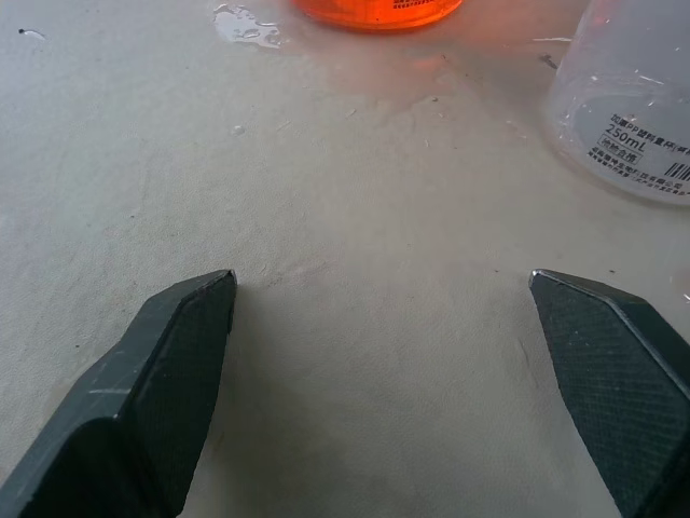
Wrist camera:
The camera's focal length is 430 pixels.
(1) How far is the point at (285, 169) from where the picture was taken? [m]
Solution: Maybe 0.127 metres.
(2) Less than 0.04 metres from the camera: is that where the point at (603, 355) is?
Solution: nope
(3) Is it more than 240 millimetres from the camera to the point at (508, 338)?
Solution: nope
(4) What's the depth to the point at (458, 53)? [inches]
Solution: I'd say 6.4 inches.
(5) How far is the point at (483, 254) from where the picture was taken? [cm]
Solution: Around 11.2 centimetres.
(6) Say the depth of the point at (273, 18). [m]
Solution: Its depth is about 0.173 metres.
